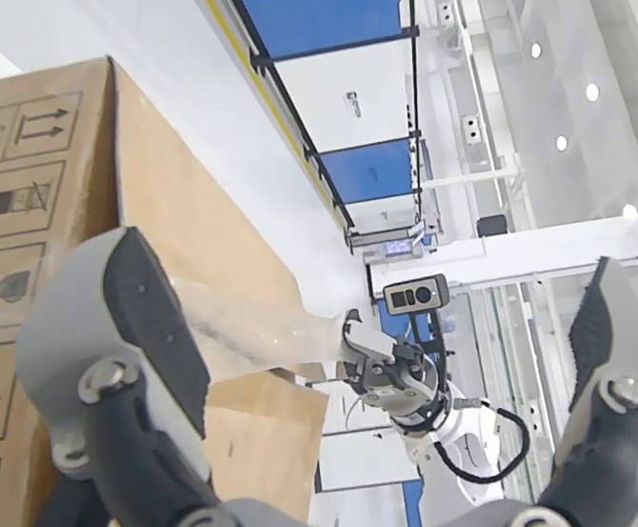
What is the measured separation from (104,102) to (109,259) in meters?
0.150

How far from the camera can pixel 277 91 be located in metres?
3.206

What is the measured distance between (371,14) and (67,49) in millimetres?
1875

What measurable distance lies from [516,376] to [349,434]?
4.200 meters

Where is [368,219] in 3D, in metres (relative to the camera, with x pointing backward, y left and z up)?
(-5.328, -0.585, 0.517)

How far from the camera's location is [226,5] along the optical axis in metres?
2.544

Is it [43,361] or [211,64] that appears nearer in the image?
[43,361]

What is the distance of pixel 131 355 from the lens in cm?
8.1

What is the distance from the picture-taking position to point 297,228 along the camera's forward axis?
11.587ft

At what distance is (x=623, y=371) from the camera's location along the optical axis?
0.076 m

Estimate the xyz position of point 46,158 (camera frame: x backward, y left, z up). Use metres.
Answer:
(-0.203, 0.117, 0.045)

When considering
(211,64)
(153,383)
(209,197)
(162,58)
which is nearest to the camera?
(153,383)

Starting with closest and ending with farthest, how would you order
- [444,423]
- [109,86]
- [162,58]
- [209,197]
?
[109,86], [209,197], [444,423], [162,58]

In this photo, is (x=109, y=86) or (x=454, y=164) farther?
(x=454, y=164)

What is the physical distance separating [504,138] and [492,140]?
18.2 cm

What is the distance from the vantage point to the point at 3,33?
116.6 cm

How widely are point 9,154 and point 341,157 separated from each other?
3987 millimetres

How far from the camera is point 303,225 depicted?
12.107ft

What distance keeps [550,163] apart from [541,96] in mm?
910

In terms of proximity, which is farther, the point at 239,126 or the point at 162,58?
the point at 239,126

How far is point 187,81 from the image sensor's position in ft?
6.806

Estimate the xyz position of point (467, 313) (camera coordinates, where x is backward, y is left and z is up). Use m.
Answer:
(-6.513, -2.171, -0.732)

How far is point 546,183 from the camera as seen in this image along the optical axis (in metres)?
5.766
